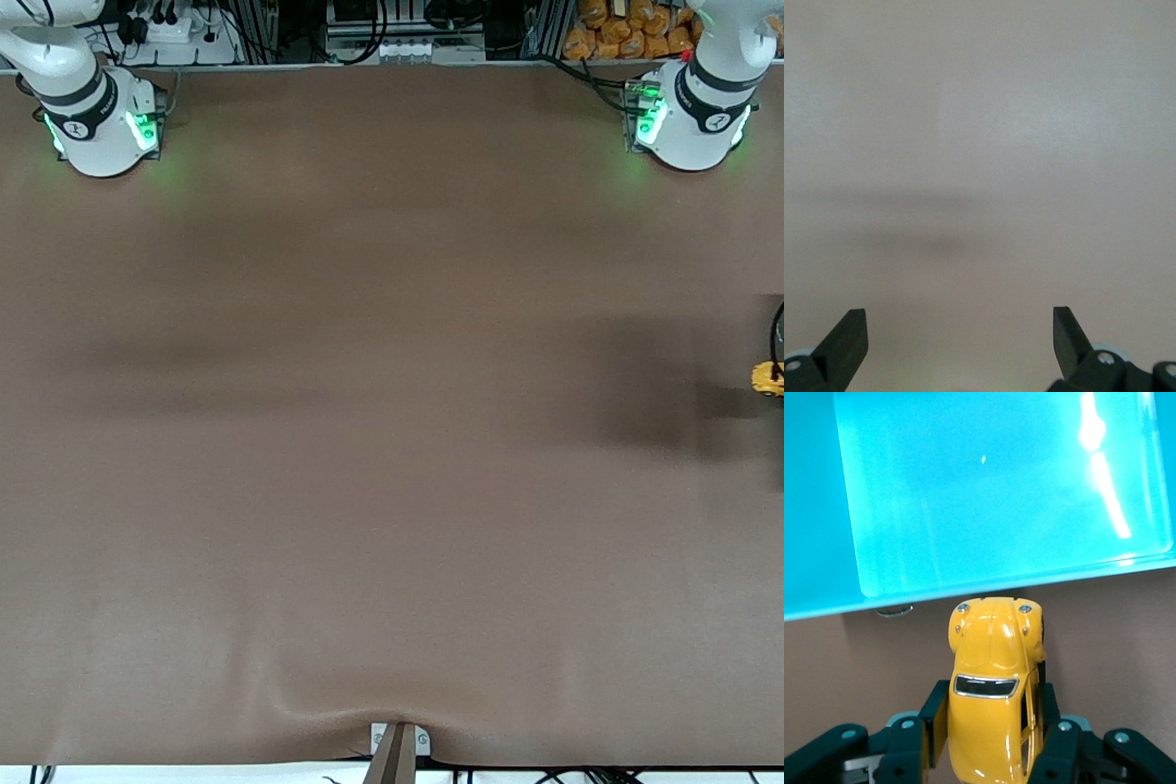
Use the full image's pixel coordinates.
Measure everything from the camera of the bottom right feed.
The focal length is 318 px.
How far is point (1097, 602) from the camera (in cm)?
27.1
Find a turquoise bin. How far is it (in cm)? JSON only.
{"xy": [799, 506], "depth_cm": 26.9}
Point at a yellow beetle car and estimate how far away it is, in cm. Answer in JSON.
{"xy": [994, 686], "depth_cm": 14.0}
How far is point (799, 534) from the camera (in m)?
0.27
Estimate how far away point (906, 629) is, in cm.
31.7
